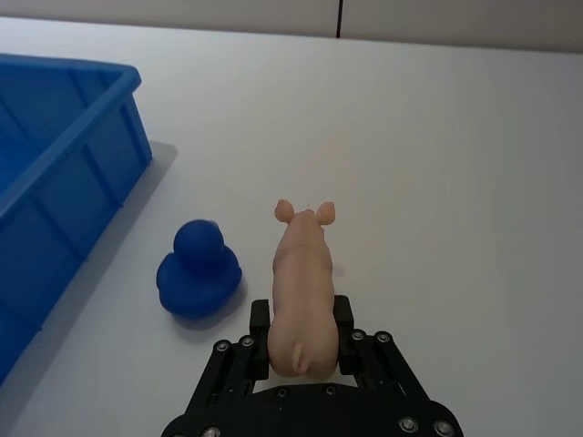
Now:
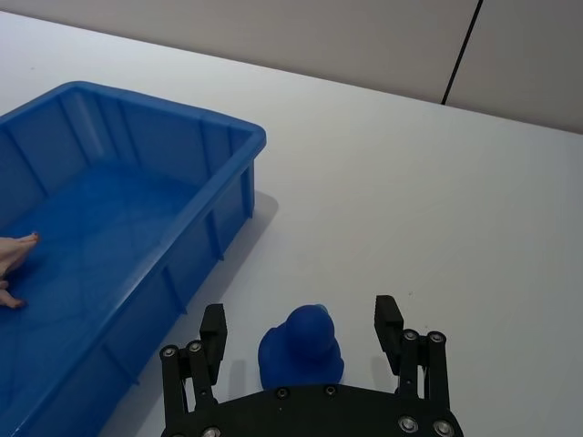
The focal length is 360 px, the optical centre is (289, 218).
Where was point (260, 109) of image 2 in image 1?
[154, 67]
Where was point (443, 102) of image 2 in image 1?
[337, 36]
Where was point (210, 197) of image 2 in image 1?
[81, 132]
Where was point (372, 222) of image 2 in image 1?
[272, 149]
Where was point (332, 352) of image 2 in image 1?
[227, 260]
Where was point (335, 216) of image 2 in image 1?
[236, 150]
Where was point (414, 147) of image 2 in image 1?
[310, 79]
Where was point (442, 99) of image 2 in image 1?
[336, 33]
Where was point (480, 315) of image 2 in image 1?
[377, 209]
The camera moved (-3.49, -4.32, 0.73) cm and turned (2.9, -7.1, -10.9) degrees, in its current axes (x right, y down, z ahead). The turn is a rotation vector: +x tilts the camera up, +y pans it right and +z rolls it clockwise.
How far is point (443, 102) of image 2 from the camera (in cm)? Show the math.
Match in image 1: (337, 36)
Lens distortion: small
With the camera's turn undone = (337, 36) rotated by (-2.9, 7.1, 10.9) degrees = (414, 70)
Disparity in y = 70 - 102 = -32 px
Pixels from centre = 70 - 218 = -148 px
Depth = (focal length · move down - pixels from centre · move ahead) / disparity = (360 · (-4.32) - (-148) · 0.73) / (-32) = (-1555.2 - (-108.04)) / (-32) = -1447.16 / (-32) = 45.2 cm
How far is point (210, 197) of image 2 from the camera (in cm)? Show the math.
Match in image 1: (81, 132)
Lens distortion: small
With the camera's turn undone = (81, 132) rotated by (-2.9, 7.1, 10.9) degrees = (155, 124)
Disparity in y = 124 - 197 = -73 px
Pixels from centre = 124 - 218 = -94 px
Depth = (focal length · move down - pixels from centre · move ahead) / disparity = (360 · (-4.32) - (-94) · 0.73) / (-73) = (-1555.2 - (-68.62)) / (-73) = -1486.58 / (-73) = 20.4 cm
